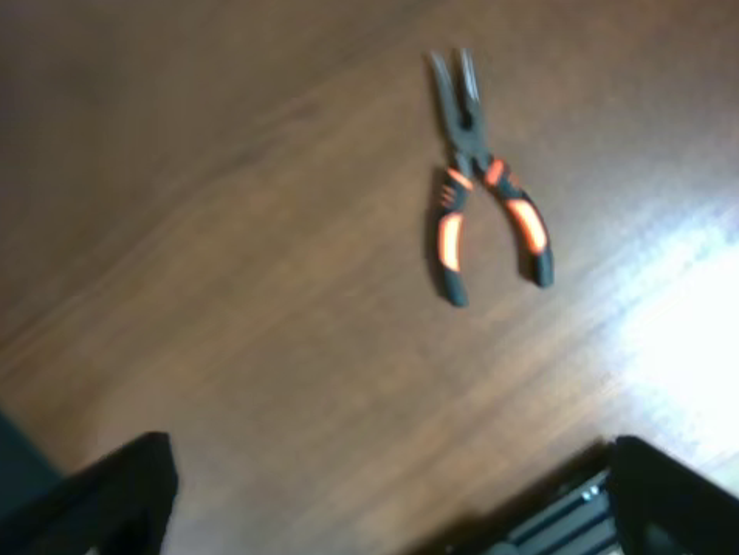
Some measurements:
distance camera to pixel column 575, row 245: 339 mm
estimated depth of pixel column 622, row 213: 333 mm
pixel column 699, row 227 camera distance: 329 mm
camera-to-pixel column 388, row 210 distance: 346 mm
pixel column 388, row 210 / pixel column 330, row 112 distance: 76 mm
